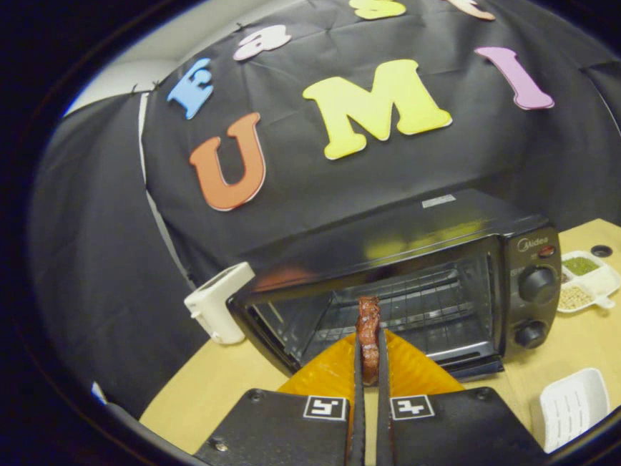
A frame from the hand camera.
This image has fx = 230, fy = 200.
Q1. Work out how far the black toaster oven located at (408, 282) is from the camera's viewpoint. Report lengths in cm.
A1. 37.3

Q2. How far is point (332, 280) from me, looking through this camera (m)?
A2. 0.182

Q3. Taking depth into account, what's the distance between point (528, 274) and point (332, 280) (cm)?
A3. 16.0

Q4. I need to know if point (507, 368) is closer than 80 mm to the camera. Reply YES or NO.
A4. NO.

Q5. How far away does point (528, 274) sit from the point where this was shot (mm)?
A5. 112

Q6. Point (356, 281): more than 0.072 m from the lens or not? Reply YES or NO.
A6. YES.

